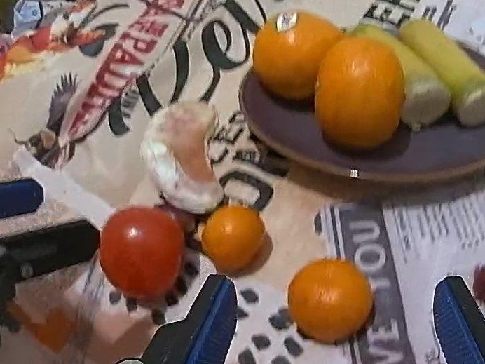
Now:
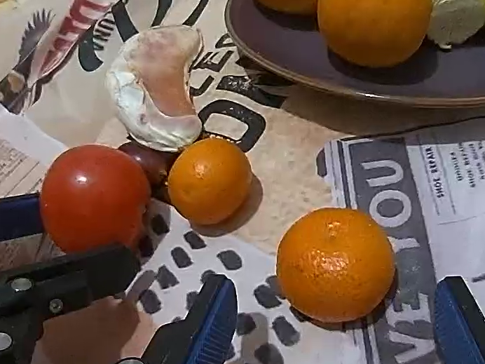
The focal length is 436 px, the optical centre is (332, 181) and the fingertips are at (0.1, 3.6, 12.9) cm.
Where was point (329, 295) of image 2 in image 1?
[326, 319]
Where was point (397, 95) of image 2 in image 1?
[376, 172]
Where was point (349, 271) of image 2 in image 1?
[340, 301]
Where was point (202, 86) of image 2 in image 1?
[220, 157]
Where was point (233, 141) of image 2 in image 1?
[248, 205]
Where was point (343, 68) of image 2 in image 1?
[334, 149]
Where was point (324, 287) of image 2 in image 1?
[322, 313]
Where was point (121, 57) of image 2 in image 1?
[152, 130]
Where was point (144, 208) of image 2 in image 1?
[180, 257]
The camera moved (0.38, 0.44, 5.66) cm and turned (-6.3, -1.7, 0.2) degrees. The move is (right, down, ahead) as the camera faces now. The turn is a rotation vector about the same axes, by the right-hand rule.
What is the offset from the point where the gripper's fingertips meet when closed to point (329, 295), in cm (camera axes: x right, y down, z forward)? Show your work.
In image 1: (326, 319)
Lens distortion: too large to triangulate
Depth by eye ~ 12.5 cm
Right of the camera = (x - centre x) * depth / focal length = (329 - 332) * 12.5 / 436 = -0.1 cm
Down from the camera = (y - centre y) * depth / focal length = (295 - 181) * 12.5 / 436 = 3.3 cm
Offset = (right, down, depth) - fingertips = (-0.1, 3.3, 12.5) - (0.1, 3.6, 12.9) = (-0.2, -0.3, -0.4) cm
Between the fingers? yes
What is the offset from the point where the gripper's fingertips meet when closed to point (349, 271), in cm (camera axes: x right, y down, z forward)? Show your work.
In image 1: (340, 301)
Lens distortion: too large to triangulate
Depth by eye ~ 12.4 cm
Right of the camera = (x - centre x) * depth / focal length = (349 - 332) * 12.4 / 436 = 0.5 cm
Down from the camera = (y - centre y) * depth / focal length = (271 - 181) * 12.4 / 436 = 2.6 cm
Offset = (right, down, depth) - fingertips = (0.5, 2.6, 12.4) - (0.1, 3.6, 12.9) = (0.4, -1.0, -0.5) cm
Between the fingers? maybe
